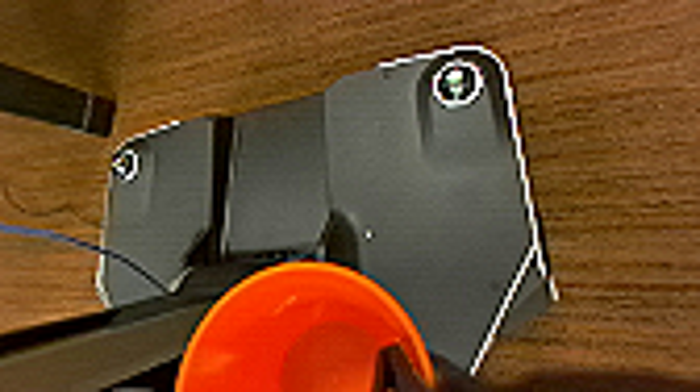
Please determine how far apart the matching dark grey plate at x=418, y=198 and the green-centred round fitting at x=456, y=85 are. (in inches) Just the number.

5.4

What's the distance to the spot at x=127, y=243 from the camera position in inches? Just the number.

24.4

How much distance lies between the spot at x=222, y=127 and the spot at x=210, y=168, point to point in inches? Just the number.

3.0

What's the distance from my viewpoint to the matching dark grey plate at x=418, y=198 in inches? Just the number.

17.1

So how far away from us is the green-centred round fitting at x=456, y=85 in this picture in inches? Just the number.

17.1

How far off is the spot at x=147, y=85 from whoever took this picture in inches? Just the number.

31.6

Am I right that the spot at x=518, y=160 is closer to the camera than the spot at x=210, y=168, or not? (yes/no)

Yes

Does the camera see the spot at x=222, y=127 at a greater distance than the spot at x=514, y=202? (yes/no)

Yes

